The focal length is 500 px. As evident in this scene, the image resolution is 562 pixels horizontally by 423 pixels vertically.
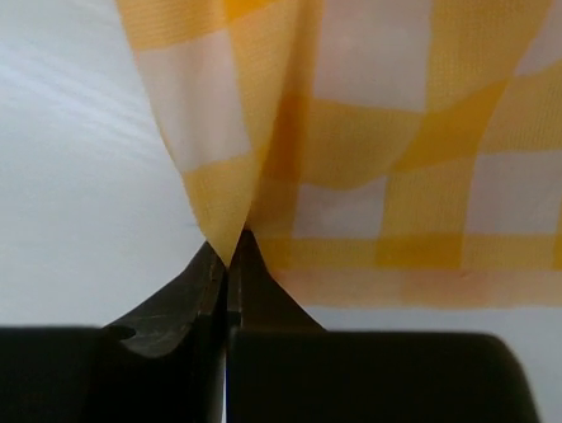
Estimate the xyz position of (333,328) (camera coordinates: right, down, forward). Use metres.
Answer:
(0.017, 0.039, 0.172)

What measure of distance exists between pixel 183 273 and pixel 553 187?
10.8 cm

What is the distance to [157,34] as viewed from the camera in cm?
12.2

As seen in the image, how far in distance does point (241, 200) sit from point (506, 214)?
0.256 ft

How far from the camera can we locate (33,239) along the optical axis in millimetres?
158

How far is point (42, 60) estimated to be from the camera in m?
0.13

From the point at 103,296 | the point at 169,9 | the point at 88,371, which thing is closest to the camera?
the point at 88,371

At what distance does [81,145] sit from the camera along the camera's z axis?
14.0 cm

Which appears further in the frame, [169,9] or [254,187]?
[254,187]

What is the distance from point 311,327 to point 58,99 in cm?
9.8

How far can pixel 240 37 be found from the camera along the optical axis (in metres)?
0.12

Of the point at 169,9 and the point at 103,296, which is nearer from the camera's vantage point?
the point at 169,9

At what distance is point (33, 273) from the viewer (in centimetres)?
16.6

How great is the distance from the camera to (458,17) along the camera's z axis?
119 mm

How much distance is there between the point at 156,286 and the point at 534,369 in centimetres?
13.7

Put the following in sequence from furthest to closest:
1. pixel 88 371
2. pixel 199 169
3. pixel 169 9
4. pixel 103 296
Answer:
pixel 103 296 > pixel 199 169 > pixel 169 9 > pixel 88 371

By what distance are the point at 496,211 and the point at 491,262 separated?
0.73 inches

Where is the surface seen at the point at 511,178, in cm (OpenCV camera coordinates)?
(6.5, -0.9, 14.4)

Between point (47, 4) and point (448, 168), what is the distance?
115mm

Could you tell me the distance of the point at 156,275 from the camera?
0.16 meters

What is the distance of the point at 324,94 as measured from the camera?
5.02 inches

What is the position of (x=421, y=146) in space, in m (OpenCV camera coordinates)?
(0.038, -0.018, 0.136)
